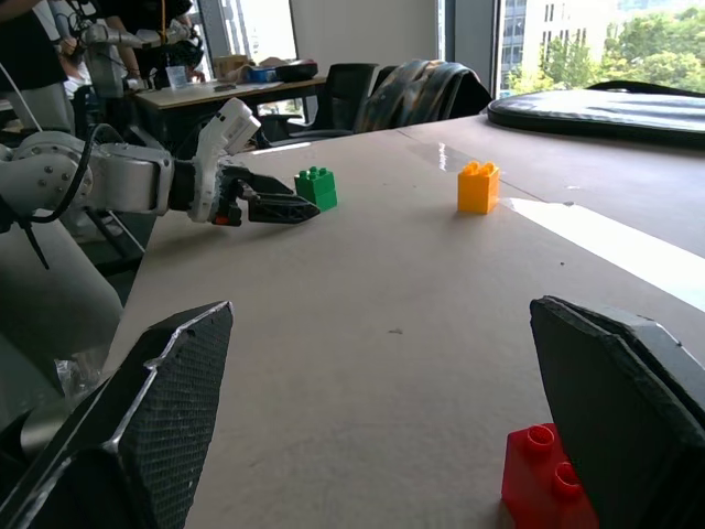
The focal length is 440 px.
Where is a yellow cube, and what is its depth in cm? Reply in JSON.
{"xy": [478, 181], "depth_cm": 40.7}
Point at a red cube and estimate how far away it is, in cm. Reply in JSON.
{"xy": [544, 496], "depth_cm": 14.1}
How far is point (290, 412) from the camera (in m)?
0.23
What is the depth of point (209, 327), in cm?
8.9
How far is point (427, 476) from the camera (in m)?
0.18
